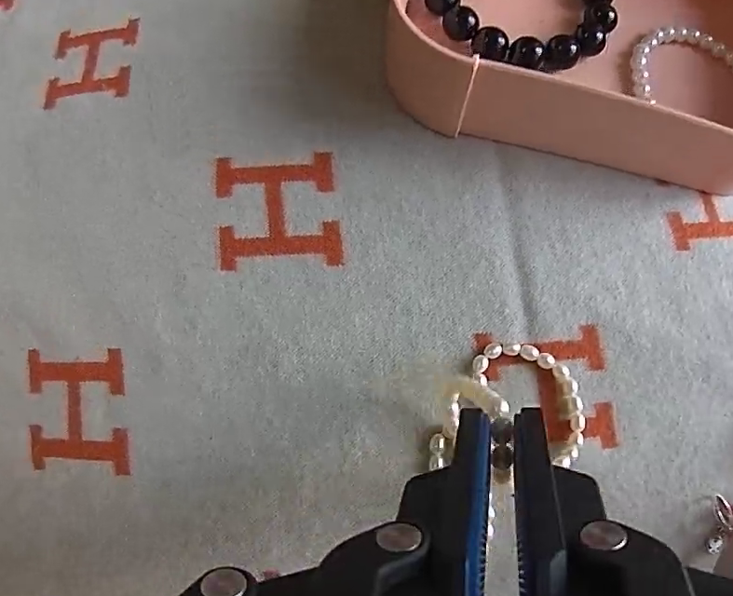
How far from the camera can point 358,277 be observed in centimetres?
20.1

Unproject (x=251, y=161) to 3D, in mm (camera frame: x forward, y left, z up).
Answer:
(211, 45, 51)

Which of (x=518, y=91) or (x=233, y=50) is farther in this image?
(x=233, y=50)

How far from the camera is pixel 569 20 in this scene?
221mm

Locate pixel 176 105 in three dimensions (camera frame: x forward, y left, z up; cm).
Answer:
(21.8, 8.1, 7.6)

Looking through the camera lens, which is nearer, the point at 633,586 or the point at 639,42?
the point at 633,586

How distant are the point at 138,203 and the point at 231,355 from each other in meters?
0.071

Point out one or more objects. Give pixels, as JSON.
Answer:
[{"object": "white pearl necklace", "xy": [547, 391]}, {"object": "small pearl bracelet", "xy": [700, 70]}]

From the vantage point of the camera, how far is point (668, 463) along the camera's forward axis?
0.181m

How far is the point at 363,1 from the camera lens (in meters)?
0.227

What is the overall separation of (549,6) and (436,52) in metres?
0.095

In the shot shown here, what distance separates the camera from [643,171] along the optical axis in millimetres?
202

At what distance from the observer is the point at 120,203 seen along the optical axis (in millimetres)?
210

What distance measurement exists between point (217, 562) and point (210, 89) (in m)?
0.178

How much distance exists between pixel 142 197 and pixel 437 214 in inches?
4.52

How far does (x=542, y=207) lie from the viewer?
20.4 cm

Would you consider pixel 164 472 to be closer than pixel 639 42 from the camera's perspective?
Yes

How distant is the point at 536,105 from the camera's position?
18.0cm
